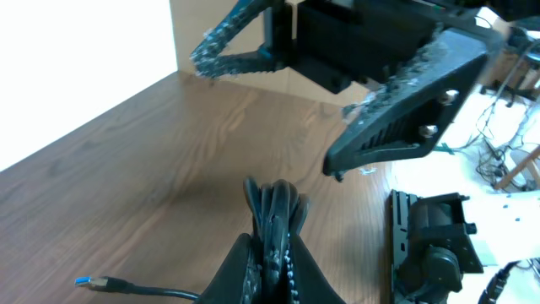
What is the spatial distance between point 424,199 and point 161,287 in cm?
37.3

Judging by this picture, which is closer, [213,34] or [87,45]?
[213,34]

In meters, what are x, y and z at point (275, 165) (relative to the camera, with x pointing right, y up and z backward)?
(0.008, -0.028, -0.609)

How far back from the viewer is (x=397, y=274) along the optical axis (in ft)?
1.286

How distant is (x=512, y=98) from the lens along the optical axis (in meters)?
2.931

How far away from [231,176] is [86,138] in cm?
35.8

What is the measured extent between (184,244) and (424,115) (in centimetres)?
40.7

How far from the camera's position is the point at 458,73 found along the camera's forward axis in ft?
0.352

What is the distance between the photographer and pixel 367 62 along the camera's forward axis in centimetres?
16.7

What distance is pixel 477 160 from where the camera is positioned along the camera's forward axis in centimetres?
219.6

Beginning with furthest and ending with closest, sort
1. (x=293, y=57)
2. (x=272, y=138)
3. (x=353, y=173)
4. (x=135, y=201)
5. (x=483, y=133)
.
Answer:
1. (x=483, y=133)
2. (x=272, y=138)
3. (x=353, y=173)
4. (x=135, y=201)
5. (x=293, y=57)

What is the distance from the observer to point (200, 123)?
28.27 inches

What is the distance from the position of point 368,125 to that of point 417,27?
6.3 cm

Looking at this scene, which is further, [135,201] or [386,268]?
[135,201]

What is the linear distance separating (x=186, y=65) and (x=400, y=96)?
3.145 ft

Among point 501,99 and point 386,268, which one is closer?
point 386,268

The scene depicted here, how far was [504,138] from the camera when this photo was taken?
2391mm

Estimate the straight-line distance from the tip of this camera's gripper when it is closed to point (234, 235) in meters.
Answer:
0.383

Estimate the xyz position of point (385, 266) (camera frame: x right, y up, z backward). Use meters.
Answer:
(0.181, -0.182, -0.435)

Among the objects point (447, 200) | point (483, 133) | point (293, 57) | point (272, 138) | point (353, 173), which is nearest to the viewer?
point (293, 57)

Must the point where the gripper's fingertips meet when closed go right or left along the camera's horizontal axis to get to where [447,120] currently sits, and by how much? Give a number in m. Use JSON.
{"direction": "right", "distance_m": 0.086}

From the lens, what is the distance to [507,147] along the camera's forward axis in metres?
2.191

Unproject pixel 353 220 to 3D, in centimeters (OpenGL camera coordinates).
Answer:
(15.1, -12.6, -50.3)

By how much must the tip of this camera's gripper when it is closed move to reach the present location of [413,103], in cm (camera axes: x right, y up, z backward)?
(5.7, 5.3, -1.4)

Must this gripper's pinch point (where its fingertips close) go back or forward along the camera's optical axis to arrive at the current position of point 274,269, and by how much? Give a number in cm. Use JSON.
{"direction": "back", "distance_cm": 1.8}

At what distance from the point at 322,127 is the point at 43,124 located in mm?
652

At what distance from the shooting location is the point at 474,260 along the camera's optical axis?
29.1 cm
